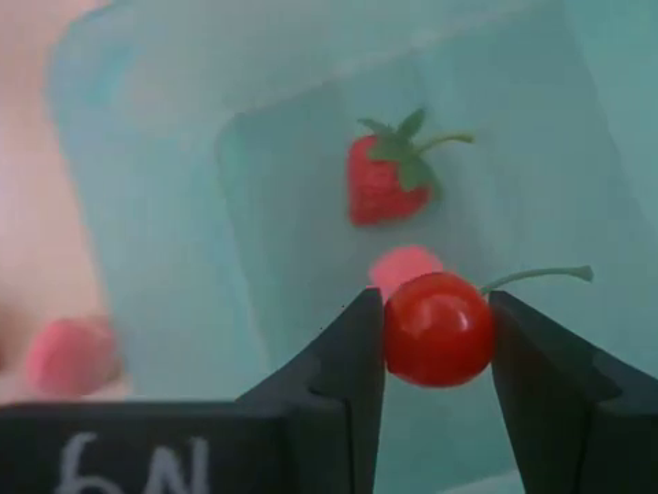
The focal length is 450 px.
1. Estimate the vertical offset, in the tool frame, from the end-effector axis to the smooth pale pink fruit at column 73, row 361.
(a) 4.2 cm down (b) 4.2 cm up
a
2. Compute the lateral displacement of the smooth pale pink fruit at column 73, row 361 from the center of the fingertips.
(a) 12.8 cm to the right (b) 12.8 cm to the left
b
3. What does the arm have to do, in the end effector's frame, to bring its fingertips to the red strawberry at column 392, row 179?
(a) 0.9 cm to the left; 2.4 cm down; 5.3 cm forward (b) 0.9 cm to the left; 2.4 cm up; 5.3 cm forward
b
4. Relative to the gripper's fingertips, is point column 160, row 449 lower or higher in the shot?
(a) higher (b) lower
b
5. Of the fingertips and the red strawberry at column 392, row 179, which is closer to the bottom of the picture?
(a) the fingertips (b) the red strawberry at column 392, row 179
a
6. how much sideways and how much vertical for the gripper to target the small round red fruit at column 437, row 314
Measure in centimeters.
0.0 cm to the right; 1.0 cm up
